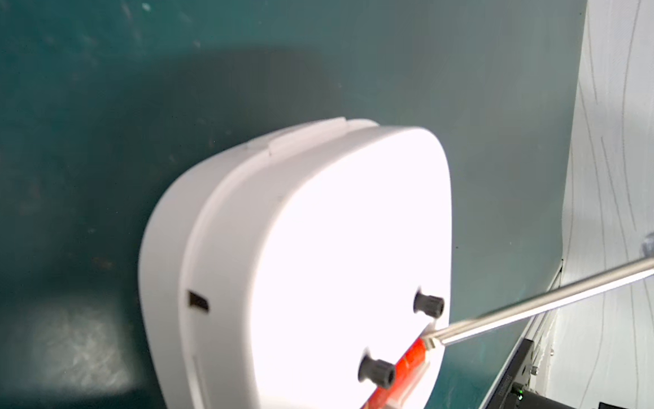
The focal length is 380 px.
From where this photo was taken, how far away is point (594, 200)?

Approx. 591 mm

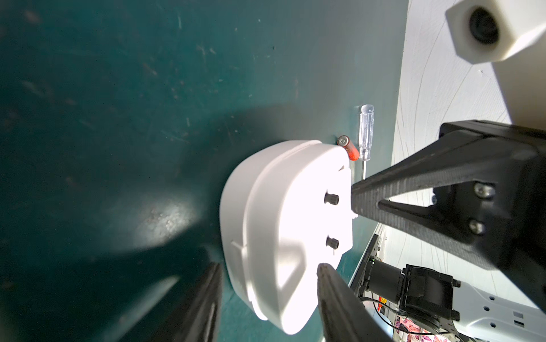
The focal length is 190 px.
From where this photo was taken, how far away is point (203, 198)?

Approx. 88 mm

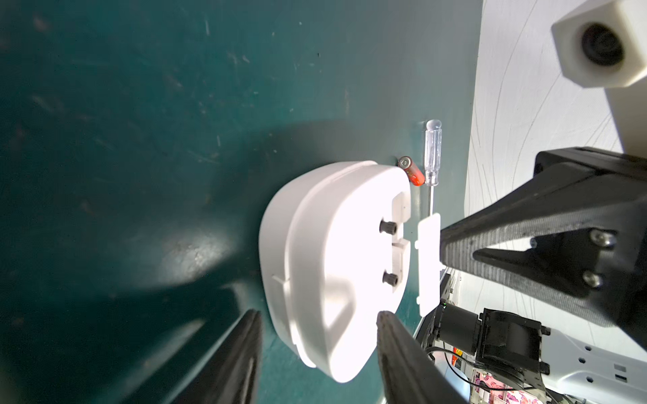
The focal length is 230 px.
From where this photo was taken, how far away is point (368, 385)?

Approx. 224 mm

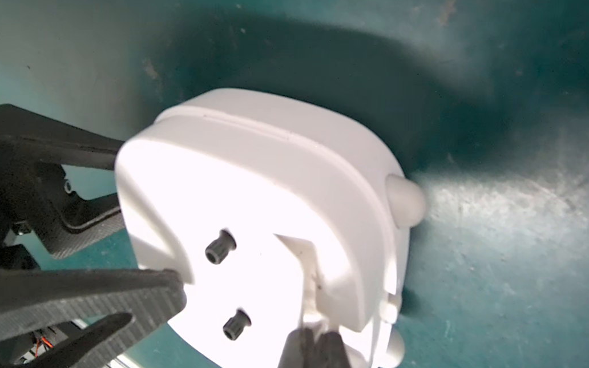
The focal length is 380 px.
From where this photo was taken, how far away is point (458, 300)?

Approx. 134 mm

